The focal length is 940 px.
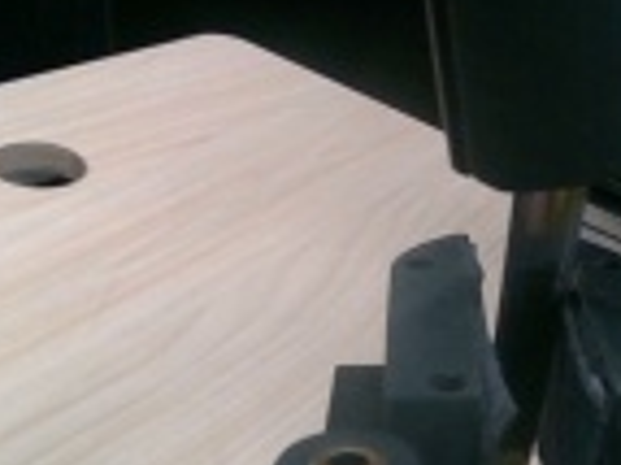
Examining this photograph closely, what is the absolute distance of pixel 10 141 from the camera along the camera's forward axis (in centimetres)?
52.5

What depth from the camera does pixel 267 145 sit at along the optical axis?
0.583 meters

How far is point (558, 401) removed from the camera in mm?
87

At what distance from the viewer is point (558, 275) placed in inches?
3.49

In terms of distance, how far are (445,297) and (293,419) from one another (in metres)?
0.296

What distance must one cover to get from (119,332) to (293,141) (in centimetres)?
22.3

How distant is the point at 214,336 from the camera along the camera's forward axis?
414 millimetres

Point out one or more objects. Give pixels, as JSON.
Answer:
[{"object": "thin metal utensil", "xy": [549, 241]}]

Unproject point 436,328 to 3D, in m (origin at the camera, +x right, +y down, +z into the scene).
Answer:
(0.012, 0.009, 0.087)

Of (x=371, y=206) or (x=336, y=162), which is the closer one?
(x=371, y=206)

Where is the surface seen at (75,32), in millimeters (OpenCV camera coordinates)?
(-386, -334, 1634)

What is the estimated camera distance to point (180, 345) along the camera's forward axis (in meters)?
0.407

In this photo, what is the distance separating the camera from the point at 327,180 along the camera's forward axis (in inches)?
21.95

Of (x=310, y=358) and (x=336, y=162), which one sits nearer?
(x=310, y=358)

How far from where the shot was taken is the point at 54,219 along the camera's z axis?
0.471m

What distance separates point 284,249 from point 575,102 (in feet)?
1.360

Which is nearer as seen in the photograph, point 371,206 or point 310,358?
point 310,358

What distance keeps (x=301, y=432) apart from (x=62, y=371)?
96mm
